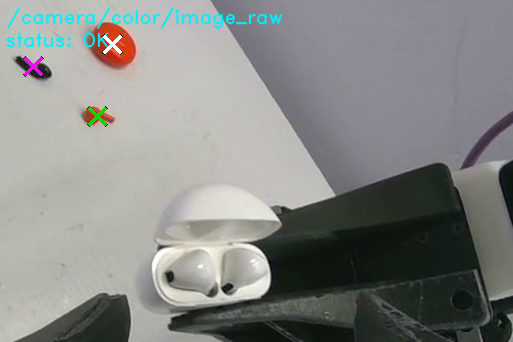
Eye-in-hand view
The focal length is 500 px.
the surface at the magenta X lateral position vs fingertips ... 0.196 m left
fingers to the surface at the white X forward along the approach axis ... 0.405 m
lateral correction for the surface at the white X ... 0.137 m left
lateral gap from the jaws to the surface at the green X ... 0.141 m left
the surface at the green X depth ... 0.476 m
